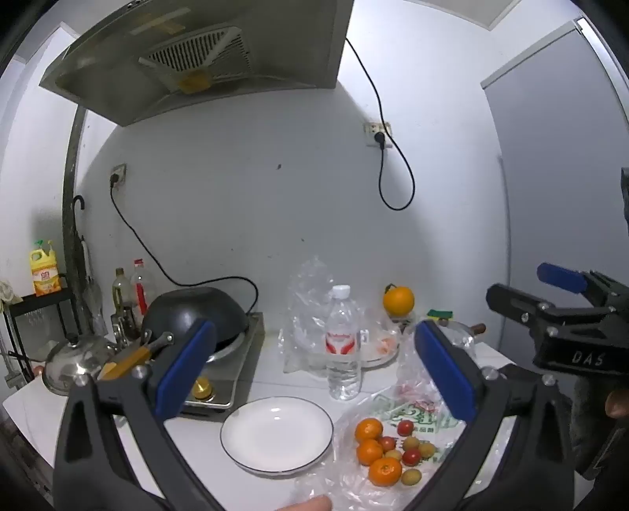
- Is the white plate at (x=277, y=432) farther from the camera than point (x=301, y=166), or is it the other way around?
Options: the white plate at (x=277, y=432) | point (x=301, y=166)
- point (x=301, y=166)
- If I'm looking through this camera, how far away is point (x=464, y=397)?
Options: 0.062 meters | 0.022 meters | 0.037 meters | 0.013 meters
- 0.062 meters
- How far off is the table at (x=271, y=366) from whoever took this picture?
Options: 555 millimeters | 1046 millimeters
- 555 millimeters
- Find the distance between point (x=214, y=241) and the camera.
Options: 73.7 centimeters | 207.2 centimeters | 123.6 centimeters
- 73.7 centimeters
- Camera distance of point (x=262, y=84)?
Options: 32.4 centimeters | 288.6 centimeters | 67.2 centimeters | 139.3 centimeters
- 67.2 centimeters
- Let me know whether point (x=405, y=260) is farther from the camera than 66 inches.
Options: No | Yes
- No
